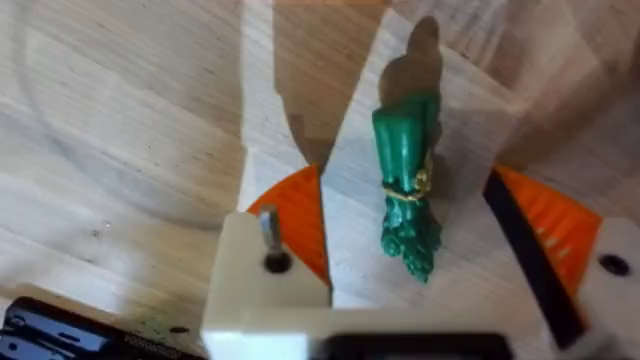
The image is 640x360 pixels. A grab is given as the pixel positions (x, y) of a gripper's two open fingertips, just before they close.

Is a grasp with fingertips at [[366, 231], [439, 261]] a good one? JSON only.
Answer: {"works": true}

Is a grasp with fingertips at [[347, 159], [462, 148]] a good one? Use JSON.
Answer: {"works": true}

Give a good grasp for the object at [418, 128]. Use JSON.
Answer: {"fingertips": [[361, 195], [448, 187]]}

